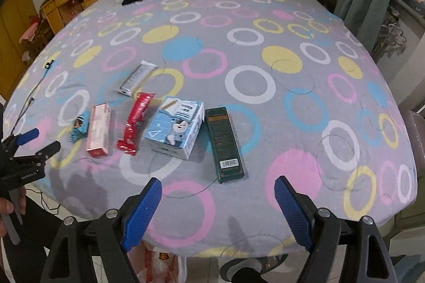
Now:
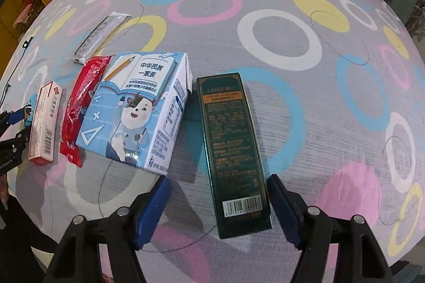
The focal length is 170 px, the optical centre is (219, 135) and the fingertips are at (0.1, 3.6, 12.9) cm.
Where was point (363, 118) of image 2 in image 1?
[302, 125]
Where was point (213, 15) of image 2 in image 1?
[210, 71]
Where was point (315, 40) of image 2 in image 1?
[271, 83]
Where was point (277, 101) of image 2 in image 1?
[246, 120]
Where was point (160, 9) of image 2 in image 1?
[177, 64]
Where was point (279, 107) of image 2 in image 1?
[247, 123]
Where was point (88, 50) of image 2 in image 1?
[132, 87]
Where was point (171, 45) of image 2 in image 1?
[188, 92]
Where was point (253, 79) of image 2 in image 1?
[233, 109]
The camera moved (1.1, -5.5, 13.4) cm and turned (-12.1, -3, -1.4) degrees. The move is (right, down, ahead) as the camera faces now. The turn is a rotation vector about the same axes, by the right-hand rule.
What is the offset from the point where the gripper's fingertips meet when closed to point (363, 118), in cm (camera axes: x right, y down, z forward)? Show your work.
Match in image 1: (302, 125)
Lens distortion: too large to triangulate
Depth ≈ 13.5 cm
Right of the camera ≈ 15.6 cm
Down from the camera ≈ -1.9 cm
From the fingertips = (right, down, depth) − fingertips = (15.6, -1.9, 13.5) − (0.1, 3.6, 12.9) = (15.5, -5.5, 0.6) cm
Between the fingers? no
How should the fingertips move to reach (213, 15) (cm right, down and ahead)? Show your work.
Match in image 1: (210, 71)
Lens distortion: too large to triangulate
Depth ≈ 17.2 cm
Right of the camera ≈ -0.8 cm
Down from the camera ≈ -15.0 cm
From the fingertips = (right, down, depth) − fingertips = (-0.8, -15.0, 17.2) − (0.1, 3.6, 12.9) = (-0.9, -18.6, 4.3) cm
Between the fingers? no
